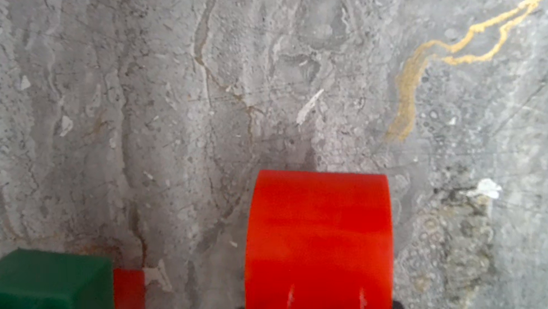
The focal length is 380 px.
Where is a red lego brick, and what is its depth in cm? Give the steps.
Location: (346, 300)
Endpoints: (245, 292), (391, 298)
Size in pixels = √((391 − 245)² + (298 − 292)²) = 146 px
Real size ≈ 3.1 cm
Distance = focal length × real size ÷ size in pixels = 380 × 3.1 ÷ 146 = 8.1 cm
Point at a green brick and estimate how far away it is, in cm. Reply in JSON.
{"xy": [37, 302], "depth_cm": 9.0}
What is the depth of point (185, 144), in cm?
13.1
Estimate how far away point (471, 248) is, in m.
0.130
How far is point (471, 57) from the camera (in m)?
0.121
